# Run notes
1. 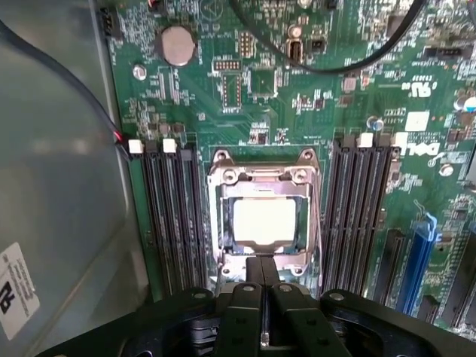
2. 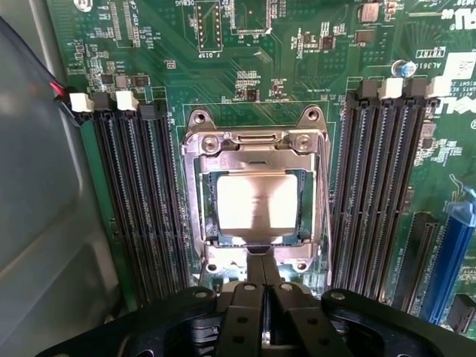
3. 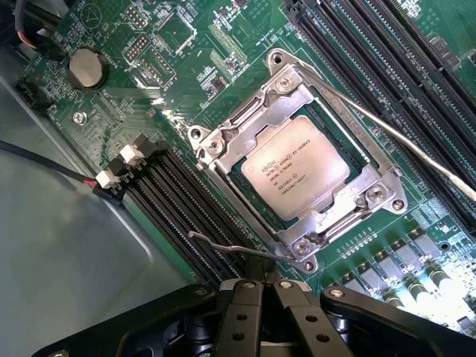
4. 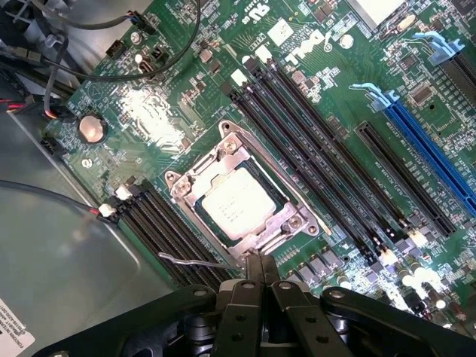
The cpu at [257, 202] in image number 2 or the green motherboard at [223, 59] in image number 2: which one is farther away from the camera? Farther: the cpu
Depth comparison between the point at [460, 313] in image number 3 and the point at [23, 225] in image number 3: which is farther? the point at [460, 313] in image number 3
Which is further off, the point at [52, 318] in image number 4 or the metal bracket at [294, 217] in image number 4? The metal bracket at [294, 217] in image number 4 is deeper.
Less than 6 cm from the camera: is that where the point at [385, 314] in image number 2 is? no
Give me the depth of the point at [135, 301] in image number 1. Looks like 22.0 cm.
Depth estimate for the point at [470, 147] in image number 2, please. I'd estimate 15.2 cm.
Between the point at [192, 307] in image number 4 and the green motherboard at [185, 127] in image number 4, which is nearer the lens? I'd say the point at [192, 307] in image number 4.
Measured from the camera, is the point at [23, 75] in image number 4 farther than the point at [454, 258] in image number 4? yes
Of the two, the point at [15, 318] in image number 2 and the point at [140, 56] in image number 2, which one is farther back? I think the point at [140, 56] in image number 2.
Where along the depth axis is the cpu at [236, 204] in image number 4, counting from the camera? The camera is 20.7 cm from the cpu at [236, 204] in image number 4.
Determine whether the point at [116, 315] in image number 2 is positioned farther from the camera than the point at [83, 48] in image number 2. yes
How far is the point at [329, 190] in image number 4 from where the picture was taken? 20.0 cm or so.
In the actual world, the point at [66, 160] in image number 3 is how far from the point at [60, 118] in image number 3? Just about 2.7 cm.
